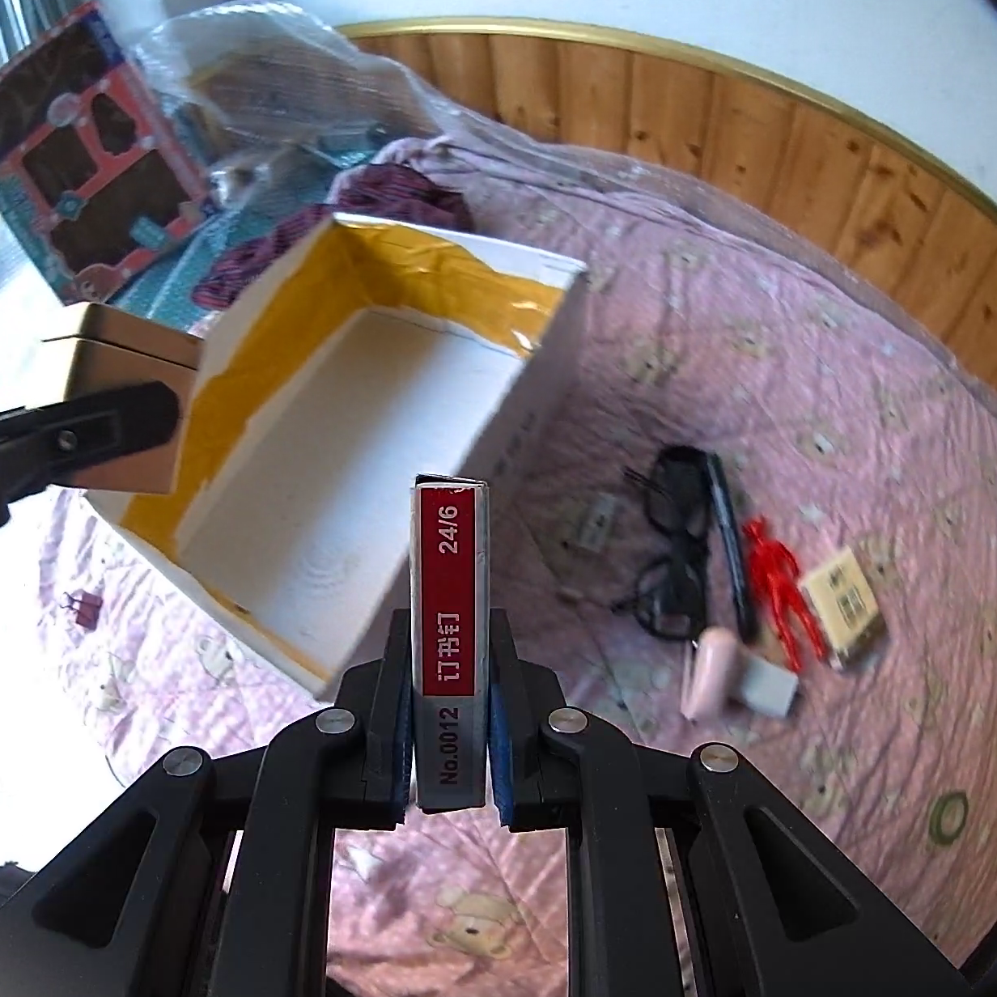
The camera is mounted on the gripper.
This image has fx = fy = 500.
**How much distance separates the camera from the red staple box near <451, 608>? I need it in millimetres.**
That's 93 mm.

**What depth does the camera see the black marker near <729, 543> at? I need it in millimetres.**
Roughly 305 mm.

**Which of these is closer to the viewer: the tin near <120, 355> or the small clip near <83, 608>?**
The nearer one is the tin.

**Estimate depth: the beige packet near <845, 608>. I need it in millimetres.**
Its depth is about 261 mm.

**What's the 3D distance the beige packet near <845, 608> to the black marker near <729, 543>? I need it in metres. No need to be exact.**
About 0.11 m.

